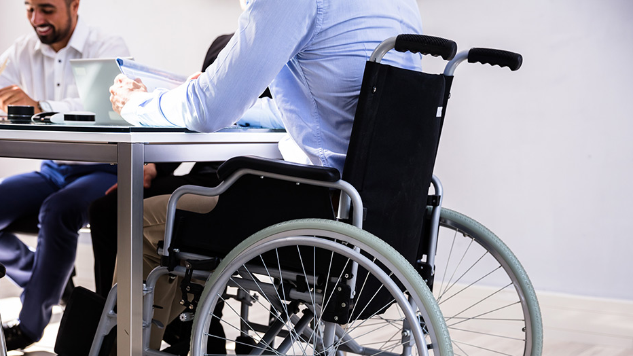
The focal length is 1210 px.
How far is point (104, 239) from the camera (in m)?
3.274
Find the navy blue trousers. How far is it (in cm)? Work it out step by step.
Pixel: (54, 229)
Edge pixels: (22, 330), (61, 164)
Apparent size = sqrt((61 - 22)**2 + (330 - 164)**2) = 171 px
Real size ~ 50.8 cm
Distance from the camera = focal length * real size / apparent size = 1210 * 50.8 / 171 = 359.5 cm
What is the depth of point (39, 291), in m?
3.479
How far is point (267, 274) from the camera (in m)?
2.415
